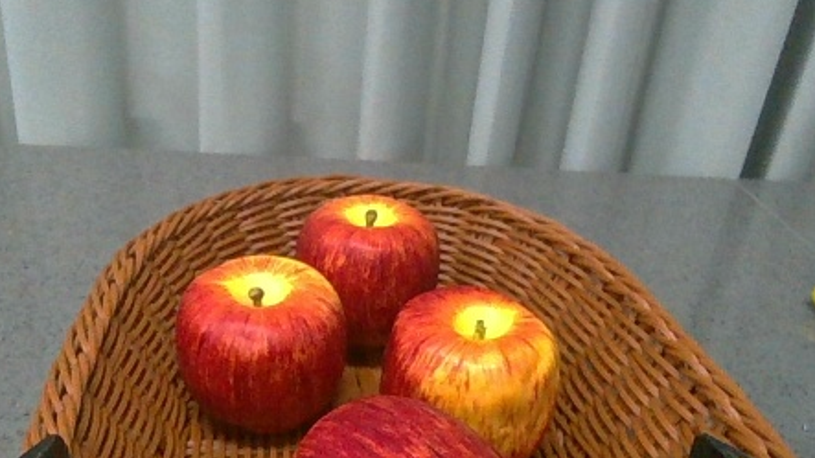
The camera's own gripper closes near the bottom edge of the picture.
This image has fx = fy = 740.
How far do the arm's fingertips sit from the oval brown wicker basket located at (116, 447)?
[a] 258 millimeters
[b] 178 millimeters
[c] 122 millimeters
b

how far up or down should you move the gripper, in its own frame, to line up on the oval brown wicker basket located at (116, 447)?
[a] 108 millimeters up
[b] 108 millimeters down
b

